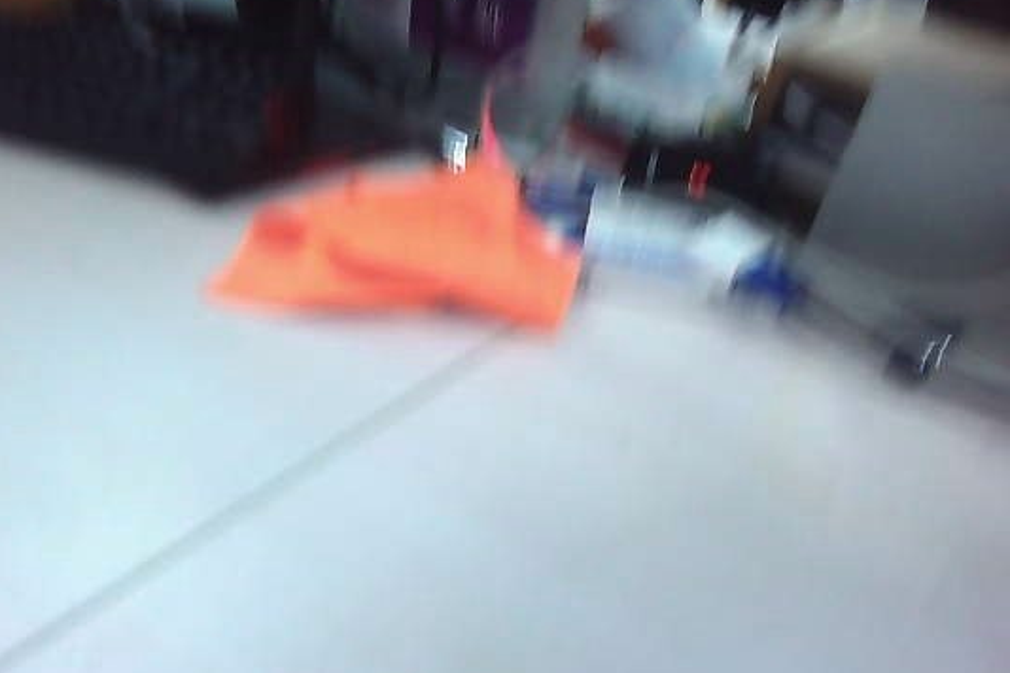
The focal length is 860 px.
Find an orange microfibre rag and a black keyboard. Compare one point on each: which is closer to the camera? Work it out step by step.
Orange microfibre rag: at (435, 237), depth ≈ 53.1 cm
Black keyboard: at (201, 104), depth ≈ 61.9 cm
Compare the depths: 53.1 < 61.9
Answer: orange microfibre rag
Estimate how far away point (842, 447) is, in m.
0.468
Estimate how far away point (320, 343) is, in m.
0.489
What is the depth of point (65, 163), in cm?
62.4
